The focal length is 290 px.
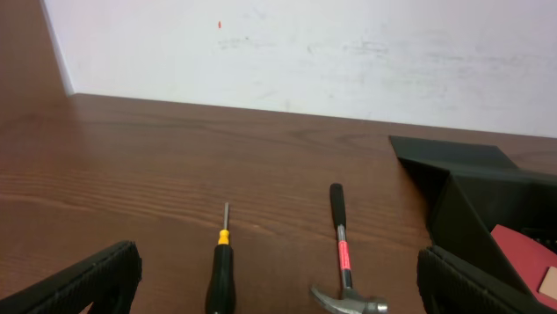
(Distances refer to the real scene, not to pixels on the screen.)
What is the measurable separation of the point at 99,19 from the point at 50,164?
12.98 inches

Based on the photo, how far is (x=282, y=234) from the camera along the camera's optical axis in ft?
1.08

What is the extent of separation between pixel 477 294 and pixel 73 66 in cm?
81.3

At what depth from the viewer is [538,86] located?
1.702ft

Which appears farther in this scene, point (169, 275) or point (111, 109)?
point (111, 109)

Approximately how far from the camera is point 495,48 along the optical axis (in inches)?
19.63

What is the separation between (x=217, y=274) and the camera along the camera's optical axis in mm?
261

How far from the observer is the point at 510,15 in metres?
0.47

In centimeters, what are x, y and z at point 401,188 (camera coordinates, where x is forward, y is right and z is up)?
(41.1, 17.9, -4.6)

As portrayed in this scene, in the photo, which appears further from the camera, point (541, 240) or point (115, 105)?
point (115, 105)

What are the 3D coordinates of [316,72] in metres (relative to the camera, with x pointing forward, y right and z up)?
(0.567, 0.076, 0.167)

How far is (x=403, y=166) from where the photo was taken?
459mm

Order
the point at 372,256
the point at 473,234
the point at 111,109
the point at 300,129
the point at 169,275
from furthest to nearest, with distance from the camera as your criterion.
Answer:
the point at 111,109 → the point at 300,129 → the point at 372,256 → the point at 169,275 → the point at 473,234

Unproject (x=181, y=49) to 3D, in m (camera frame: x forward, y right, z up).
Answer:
(0.587, -0.200, 0.221)

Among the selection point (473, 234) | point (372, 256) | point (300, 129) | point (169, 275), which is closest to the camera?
point (473, 234)

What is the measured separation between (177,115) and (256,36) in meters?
0.23

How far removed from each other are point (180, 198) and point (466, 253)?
325mm

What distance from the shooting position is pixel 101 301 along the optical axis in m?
0.08

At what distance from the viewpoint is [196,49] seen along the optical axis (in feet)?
1.91

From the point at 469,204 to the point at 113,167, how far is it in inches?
18.08

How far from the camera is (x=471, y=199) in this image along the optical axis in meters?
0.32

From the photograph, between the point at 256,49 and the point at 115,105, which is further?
the point at 115,105

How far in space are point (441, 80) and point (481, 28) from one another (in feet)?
0.33
